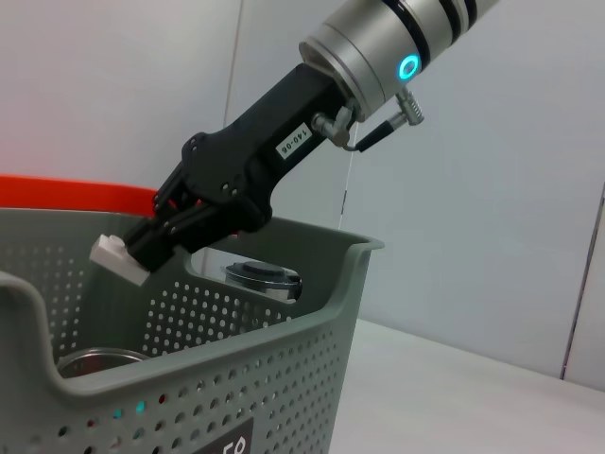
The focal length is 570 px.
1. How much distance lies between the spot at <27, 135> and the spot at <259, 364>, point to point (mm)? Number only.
293
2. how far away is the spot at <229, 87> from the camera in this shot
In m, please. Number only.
0.653
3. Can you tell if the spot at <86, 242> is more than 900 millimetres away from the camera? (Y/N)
N
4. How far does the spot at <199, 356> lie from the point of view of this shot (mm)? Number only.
214
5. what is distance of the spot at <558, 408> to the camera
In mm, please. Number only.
701
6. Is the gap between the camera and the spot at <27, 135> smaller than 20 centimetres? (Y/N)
N
